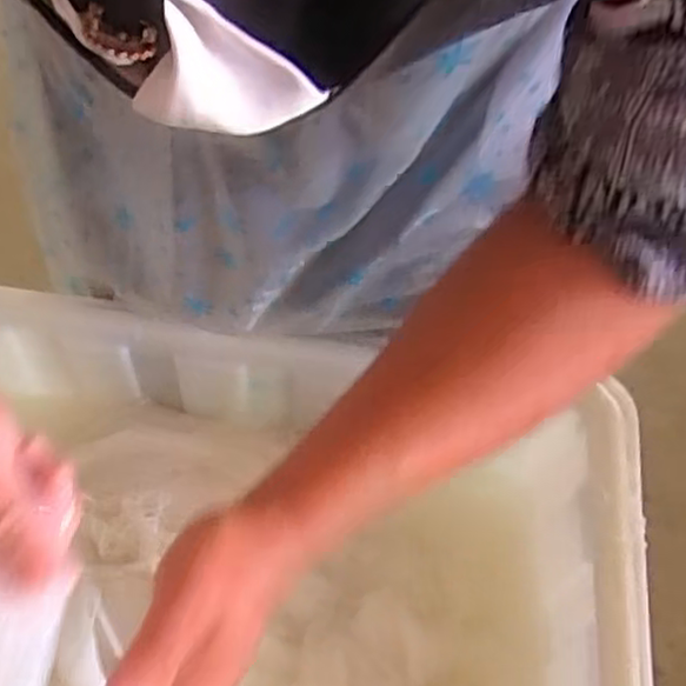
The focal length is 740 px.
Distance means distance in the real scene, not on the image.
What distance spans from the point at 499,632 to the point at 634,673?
0.450ft

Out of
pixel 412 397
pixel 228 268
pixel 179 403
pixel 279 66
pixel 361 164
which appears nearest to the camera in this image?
pixel 279 66

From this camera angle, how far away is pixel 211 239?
0.506 meters

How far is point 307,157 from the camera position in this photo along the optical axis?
0.450m

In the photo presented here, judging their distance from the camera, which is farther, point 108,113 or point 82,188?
point 82,188

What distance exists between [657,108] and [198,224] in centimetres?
29.5

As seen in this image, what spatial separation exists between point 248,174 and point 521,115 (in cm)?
18.0

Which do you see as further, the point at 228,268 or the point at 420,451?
the point at 228,268

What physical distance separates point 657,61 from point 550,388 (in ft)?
0.390

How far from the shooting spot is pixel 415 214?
53.6 cm

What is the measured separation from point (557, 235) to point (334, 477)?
0.125 meters

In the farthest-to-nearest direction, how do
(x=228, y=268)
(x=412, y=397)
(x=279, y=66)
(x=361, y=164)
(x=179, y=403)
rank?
(x=179, y=403)
(x=228, y=268)
(x=361, y=164)
(x=412, y=397)
(x=279, y=66)

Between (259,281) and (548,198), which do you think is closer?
(548,198)

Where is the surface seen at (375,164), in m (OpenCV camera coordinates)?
(0.013, -0.098, 0.467)

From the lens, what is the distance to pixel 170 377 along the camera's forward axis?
71.1 cm

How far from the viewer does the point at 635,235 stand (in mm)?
309

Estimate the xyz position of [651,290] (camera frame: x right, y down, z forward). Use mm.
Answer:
(108, -15, 307)

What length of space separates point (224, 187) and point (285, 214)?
0.043m

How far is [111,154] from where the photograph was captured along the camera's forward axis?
51.1 centimetres

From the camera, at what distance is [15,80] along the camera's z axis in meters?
0.559

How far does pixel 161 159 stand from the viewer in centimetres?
46.7

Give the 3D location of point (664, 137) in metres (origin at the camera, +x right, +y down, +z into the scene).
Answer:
(0.098, -0.062, 0.280)

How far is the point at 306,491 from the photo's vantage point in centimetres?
29.2
